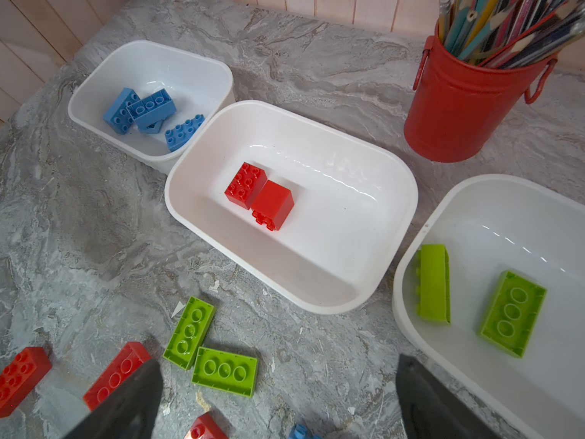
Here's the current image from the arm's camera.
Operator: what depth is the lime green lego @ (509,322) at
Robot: ~230 mm.
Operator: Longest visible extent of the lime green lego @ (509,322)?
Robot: ~64 mm.
